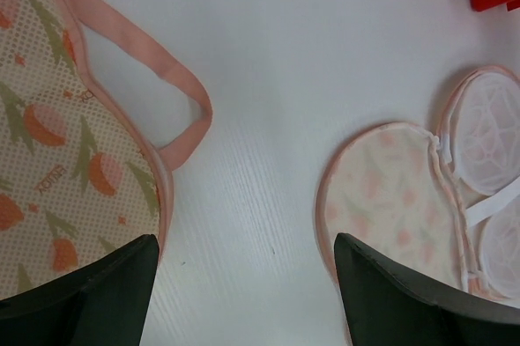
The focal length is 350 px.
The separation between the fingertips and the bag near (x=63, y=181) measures 14 centimeters.
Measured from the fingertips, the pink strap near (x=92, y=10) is 21 centimeters away.
